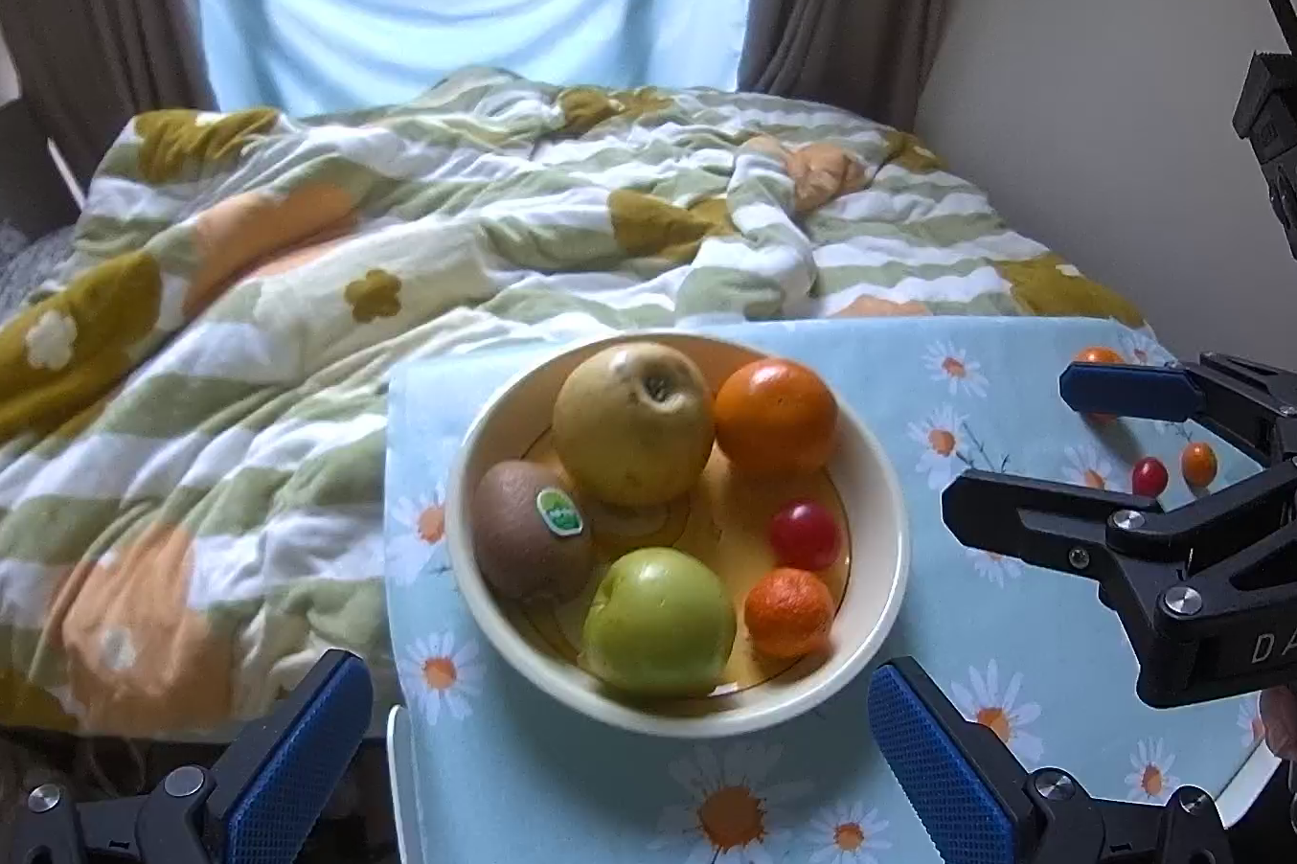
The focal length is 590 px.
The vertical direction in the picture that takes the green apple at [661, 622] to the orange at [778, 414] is up.
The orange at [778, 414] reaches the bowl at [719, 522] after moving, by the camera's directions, 2 centimetres to the left, 5 centimetres down and 2 centimetres forward.
